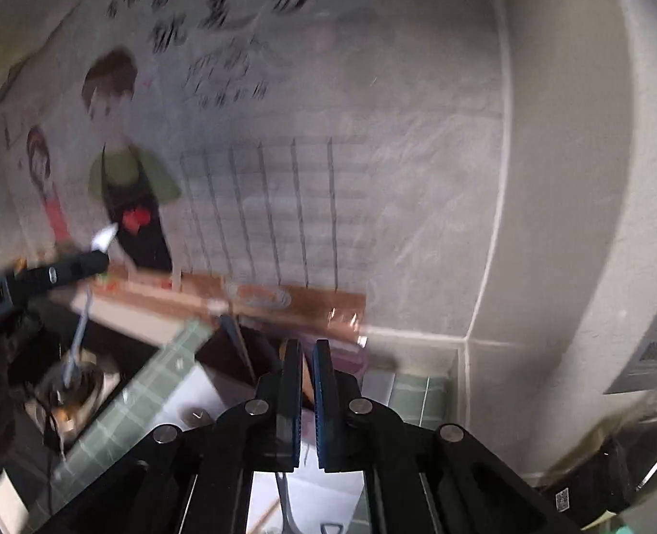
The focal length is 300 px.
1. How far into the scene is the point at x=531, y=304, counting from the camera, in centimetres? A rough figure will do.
21
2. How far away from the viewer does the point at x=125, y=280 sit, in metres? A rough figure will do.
0.54
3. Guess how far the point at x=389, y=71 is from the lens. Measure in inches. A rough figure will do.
9
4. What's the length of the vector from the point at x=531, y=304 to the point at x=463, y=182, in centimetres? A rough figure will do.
14
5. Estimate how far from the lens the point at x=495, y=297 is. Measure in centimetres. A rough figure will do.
29
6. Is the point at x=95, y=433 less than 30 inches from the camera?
yep
